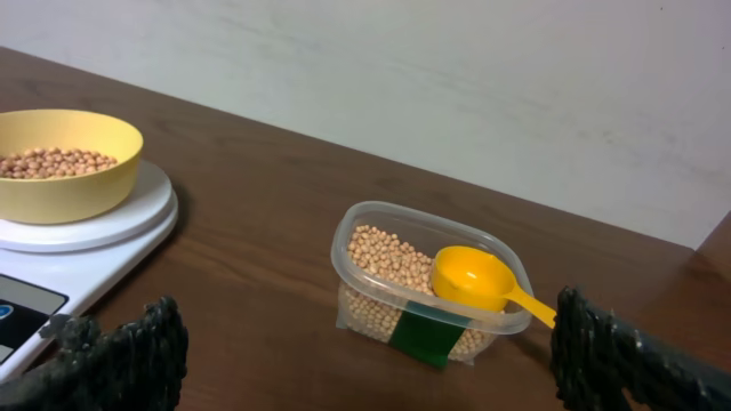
Operator: For the bright yellow measuring spoon, what's the left/right correction for the gripper? Use millimeters. A rough figure will do.
Robot: 88 mm to the right
Operator: For the bowl @ (70, 199), what's the left/right correction for the gripper? Use millimeters. A rough figure will do.
Robot: 199 mm to the left
Operator: For the scale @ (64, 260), what's the left/right correction for the gripper? Use millimeters. A rough figure will do.
Robot: 219 mm to the left
Operator: How much further along its pointing direction must the tool tip go to reach the level of the bright yellow measuring spoon? Use millimeters. A rough figure will do.
Robot: around 174 mm
Operator: fingertips to the scale, forward component along the gripper's axis only? Use millimeters. A rough figure will do.
Robot: around 154 mm
Operator: how far forward along the gripper's axis is the bowl @ (70, 199) relative to the finger tips
Use millimeters. A rough figure will do.
Robot: around 154 mm
